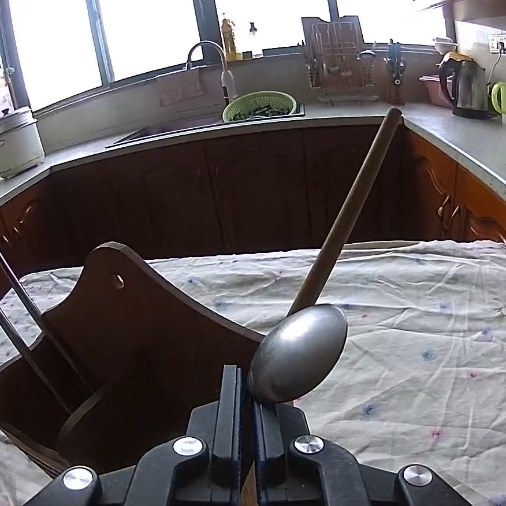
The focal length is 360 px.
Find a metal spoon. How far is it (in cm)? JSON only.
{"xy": [298, 352], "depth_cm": 9.7}
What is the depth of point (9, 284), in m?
1.132
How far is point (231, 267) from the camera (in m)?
0.455
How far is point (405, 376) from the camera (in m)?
0.276
